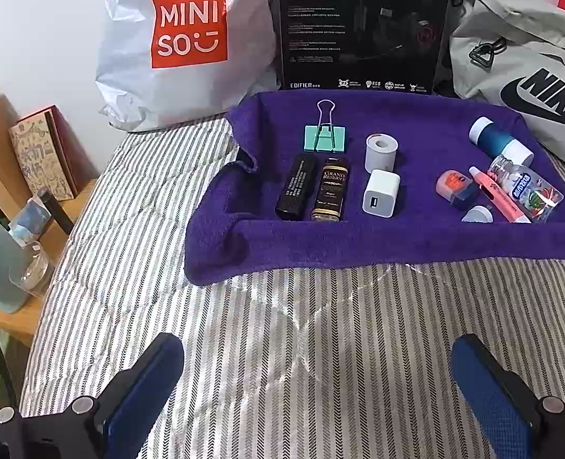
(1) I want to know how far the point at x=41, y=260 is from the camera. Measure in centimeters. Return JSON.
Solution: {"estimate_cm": 40.6}
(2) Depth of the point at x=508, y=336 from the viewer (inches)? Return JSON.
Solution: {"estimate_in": 7.3}
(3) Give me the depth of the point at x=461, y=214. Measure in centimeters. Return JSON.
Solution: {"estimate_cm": 25.5}
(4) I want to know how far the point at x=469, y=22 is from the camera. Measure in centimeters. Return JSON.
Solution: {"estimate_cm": 29.4}
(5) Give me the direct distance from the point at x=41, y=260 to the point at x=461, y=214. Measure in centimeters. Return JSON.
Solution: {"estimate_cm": 57.0}
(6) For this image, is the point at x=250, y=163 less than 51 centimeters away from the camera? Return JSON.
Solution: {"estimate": true}
